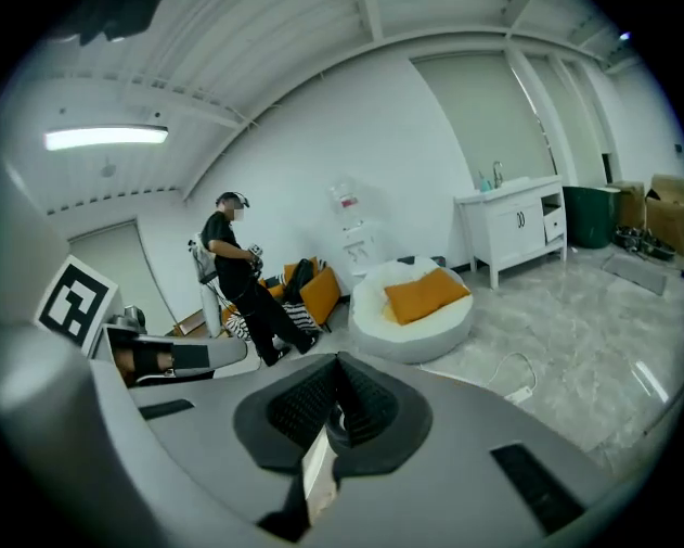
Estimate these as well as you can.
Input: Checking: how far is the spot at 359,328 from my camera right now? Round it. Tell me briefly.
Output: The camera sees the spot at 359,328 at a depth of 1.06 metres.
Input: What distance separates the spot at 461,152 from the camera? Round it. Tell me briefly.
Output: Along the camera's viewing axis, the spot at 461,152 is 1.17 metres out.
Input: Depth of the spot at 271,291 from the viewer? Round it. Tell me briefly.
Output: The estimated depth of the spot at 271,291 from the camera is 2.19 metres.
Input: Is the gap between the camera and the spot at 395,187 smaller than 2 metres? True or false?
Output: true
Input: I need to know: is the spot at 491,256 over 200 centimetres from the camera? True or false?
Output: false
